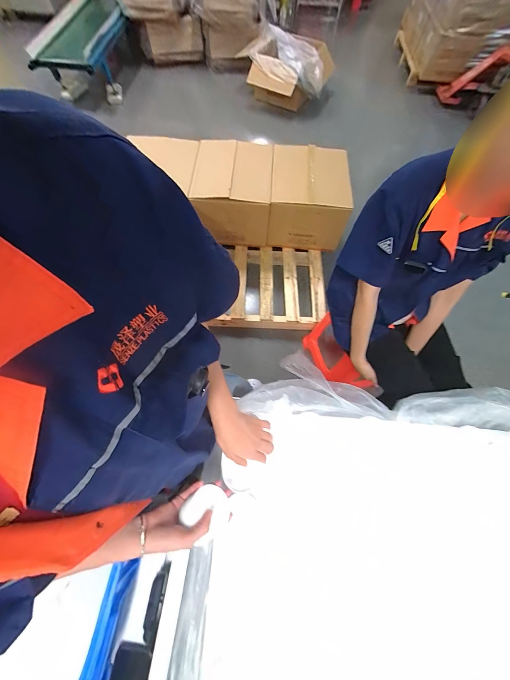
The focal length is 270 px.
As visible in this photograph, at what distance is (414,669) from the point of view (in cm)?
49.0

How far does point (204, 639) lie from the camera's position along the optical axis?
1.686 ft

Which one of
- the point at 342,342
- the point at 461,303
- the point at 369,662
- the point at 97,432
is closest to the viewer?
the point at 97,432

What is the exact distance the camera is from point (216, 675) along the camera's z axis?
1.566 feet

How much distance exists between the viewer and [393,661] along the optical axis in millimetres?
494

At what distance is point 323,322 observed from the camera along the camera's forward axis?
152.3cm

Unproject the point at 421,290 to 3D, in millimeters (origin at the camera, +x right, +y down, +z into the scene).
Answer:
(492, -148, 804)

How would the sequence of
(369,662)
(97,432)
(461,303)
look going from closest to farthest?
(97,432) → (369,662) → (461,303)

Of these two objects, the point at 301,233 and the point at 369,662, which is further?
the point at 301,233

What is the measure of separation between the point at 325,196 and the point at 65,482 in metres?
1.671

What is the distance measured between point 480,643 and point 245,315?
4.468 feet

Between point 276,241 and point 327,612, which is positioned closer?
point 327,612

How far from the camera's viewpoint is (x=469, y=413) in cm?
77.0

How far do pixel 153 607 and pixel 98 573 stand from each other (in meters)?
0.132

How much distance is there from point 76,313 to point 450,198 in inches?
32.03

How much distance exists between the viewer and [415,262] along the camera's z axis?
73.9cm

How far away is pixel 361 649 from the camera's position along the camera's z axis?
507mm

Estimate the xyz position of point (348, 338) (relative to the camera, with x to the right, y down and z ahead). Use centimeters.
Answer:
(34.3, -0.9, 99.3)

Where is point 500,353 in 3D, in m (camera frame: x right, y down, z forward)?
(1.490, 0.076, 1.655)

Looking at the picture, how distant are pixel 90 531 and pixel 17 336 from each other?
0.566 feet

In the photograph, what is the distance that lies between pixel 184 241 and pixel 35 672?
2.439ft

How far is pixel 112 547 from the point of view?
38.4 centimetres

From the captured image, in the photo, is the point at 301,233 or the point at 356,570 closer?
the point at 356,570
